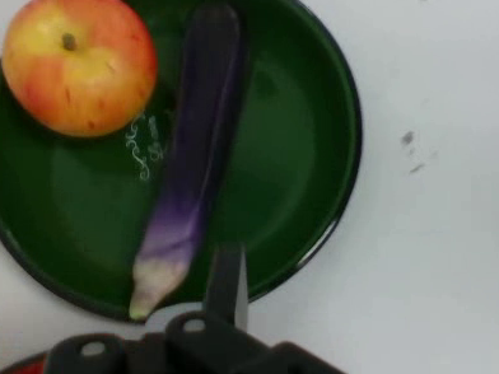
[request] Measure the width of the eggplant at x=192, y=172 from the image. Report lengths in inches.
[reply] 1.3 in.
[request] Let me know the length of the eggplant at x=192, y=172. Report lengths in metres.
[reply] 0.181 m.
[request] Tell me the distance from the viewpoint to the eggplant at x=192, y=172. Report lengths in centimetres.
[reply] 42.5 cm.
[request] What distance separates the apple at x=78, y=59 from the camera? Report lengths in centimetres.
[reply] 41.2 cm.
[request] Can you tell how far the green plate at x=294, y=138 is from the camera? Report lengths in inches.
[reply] 18.1 in.
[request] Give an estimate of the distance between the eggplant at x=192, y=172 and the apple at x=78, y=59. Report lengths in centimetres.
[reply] 8.6 cm.
